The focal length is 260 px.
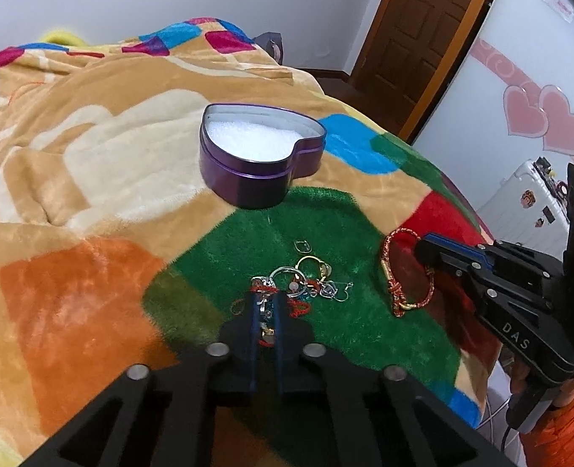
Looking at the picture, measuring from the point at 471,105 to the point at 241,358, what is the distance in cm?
121.6

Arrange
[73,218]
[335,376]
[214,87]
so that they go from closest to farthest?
[335,376]
[73,218]
[214,87]

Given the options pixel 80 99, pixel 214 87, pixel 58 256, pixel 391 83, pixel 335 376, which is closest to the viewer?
pixel 335 376

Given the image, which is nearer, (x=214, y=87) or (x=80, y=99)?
(x=80, y=99)

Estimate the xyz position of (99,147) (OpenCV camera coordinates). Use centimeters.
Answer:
(-15.9, -7.5, 17.1)

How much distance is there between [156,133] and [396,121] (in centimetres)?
196.0

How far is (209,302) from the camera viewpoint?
0.123 metres

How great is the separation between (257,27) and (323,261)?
1.651 m

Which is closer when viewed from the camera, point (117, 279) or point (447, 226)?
point (117, 279)

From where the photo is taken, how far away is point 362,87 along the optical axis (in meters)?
1.853

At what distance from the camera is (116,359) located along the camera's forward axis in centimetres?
7.7

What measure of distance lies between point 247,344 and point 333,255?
9.2cm

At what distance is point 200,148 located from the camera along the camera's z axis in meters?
0.166

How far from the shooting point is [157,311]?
10.7 cm

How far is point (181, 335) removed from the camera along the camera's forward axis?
0.103m

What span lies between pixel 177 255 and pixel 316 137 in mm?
126

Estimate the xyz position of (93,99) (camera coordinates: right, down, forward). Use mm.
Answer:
(-196, -140, 185)

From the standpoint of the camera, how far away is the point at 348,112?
306 mm

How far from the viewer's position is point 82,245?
113 millimetres

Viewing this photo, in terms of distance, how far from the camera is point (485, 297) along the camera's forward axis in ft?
0.358

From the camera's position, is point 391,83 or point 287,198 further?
point 391,83

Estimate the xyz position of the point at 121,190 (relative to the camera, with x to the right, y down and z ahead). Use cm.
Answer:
(-11.6, -3.1, 15.4)

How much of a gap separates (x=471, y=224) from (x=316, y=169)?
183 millimetres
